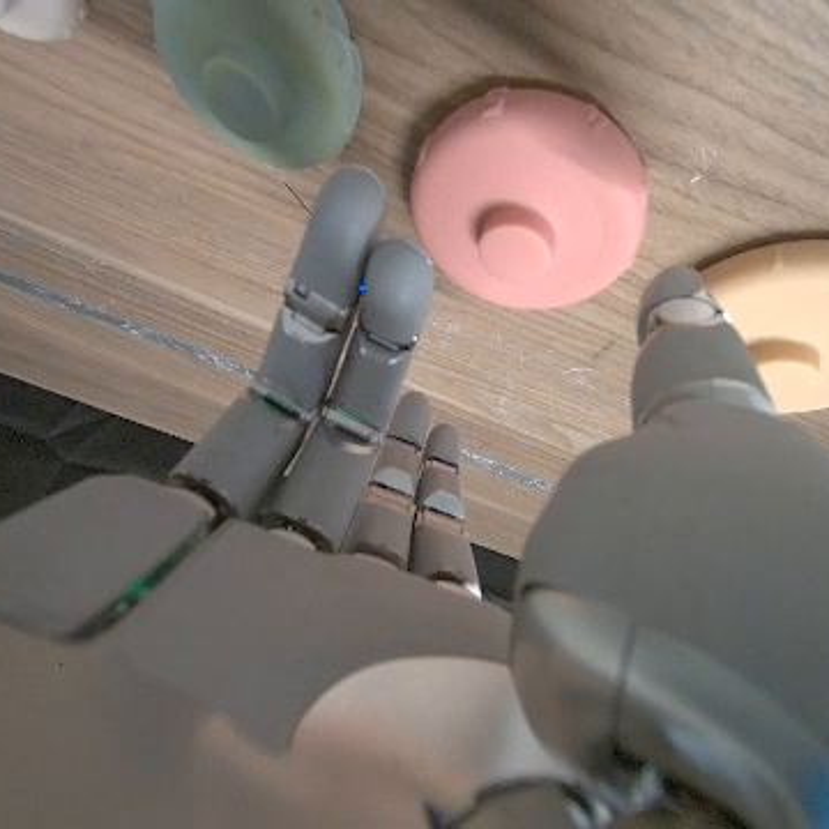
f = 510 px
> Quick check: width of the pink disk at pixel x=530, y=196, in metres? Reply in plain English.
To grasp the pink disk at pixel x=530, y=196, the gripper must open about 0.077 metres.
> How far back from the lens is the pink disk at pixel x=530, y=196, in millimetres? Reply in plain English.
The distance between the lens and the pink disk at pixel x=530, y=196 is 168 millimetres.
